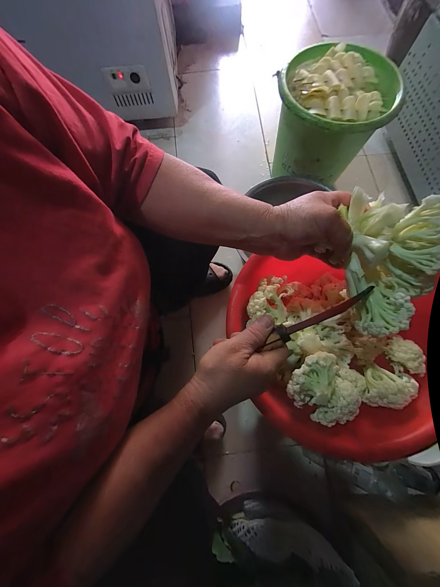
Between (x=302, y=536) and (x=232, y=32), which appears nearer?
(x=302, y=536)

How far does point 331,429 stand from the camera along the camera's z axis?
32.8 cm

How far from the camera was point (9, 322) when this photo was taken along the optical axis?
0.151m

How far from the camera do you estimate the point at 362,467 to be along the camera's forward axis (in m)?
0.532

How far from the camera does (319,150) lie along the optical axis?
629mm

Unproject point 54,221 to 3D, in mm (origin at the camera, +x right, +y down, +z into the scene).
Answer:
(-130, -56, 170)

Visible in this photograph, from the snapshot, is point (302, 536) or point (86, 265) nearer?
point (86, 265)

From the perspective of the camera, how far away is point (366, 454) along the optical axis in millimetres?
285

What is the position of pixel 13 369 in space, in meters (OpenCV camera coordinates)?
(-0.137, 0.050, 0.143)

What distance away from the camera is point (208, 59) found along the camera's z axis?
113.6 cm

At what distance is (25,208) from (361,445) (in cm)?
45.1

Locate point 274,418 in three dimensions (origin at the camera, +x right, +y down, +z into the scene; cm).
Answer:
(7.9, 18.0, 31.2)

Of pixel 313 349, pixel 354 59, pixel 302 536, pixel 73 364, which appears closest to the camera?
pixel 73 364

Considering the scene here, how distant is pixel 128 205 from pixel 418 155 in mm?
1002

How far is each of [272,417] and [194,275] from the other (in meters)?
0.441

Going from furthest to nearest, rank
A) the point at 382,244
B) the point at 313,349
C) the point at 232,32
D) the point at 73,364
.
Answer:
1. the point at 232,32
2. the point at 313,349
3. the point at 382,244
4. the point at 73,364

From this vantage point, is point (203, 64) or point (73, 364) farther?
point (203, 64)

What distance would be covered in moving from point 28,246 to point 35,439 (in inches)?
5.28

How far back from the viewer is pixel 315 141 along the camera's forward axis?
610 millimetres

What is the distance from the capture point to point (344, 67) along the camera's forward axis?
575mm

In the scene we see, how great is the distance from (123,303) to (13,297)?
0.080 metres

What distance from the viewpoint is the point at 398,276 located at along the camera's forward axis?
0.859 ft

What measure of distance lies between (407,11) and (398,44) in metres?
0.094
